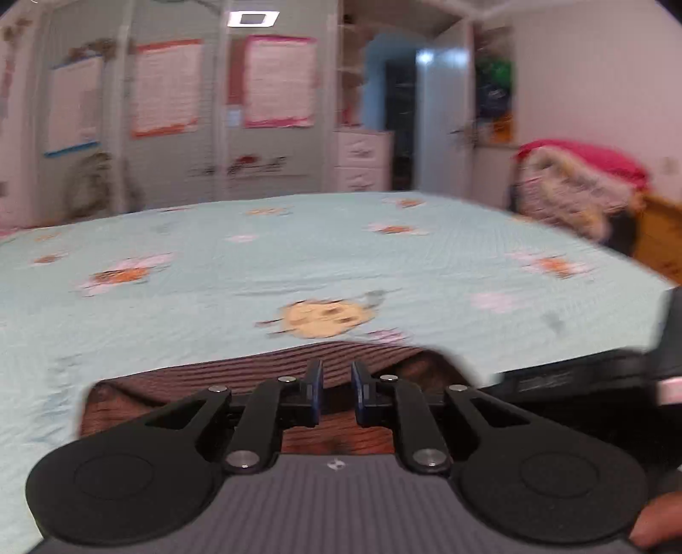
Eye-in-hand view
**Question:** what is distance of the bed at [299, 256] to the camera
**Answer:** ~47.1 cm

**Question:** Check whether the distance from the camera to the plaid garment at [341, 441] exceeds 30 cm.
**Answer:** No

**Question:** how far between the spot at pixel [318, 182] and the plaid garment at [341, 441]
**Answer:** ~195.4 cm

**Question:** Estimate the distance between the camera and the spot at pixel [153, 178].
**Answer:** ~159.0 cm

**Question:** does the spot at pixel [97, 303] sit closer to the lens than the spot at pixel [402, 165] does
**Answer:** Yes

**Question:** How far is the spot at pixel [318, 182] from me, looking through this camera?
**Answer:** ~194.6 cm

**Question:** please estimate depth for the spot at pixel [575, 349]
**Answer:** ~25.5 cm

